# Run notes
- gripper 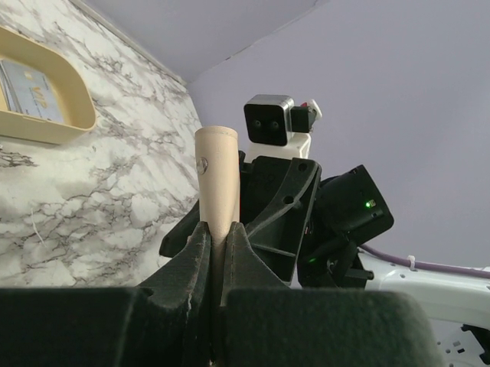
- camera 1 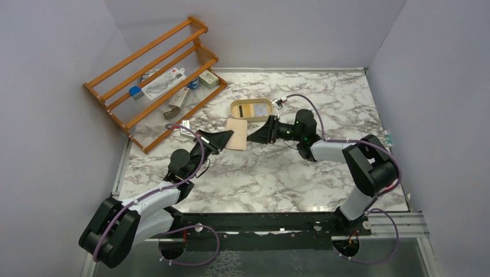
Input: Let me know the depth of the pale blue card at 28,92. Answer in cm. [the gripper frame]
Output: Looks like 34.9 cm.
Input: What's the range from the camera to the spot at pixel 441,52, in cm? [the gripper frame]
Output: Somewhere near 74.8 cm.
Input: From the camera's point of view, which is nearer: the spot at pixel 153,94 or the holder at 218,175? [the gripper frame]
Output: Looks like the holder at 218,175.
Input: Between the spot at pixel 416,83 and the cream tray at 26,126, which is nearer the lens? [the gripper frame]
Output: The cream tray at 26,126 is the nearer one.
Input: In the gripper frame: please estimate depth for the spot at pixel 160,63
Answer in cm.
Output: Around 83.1 cm.
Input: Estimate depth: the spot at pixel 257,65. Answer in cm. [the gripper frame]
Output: It's about 90.0 cm away.
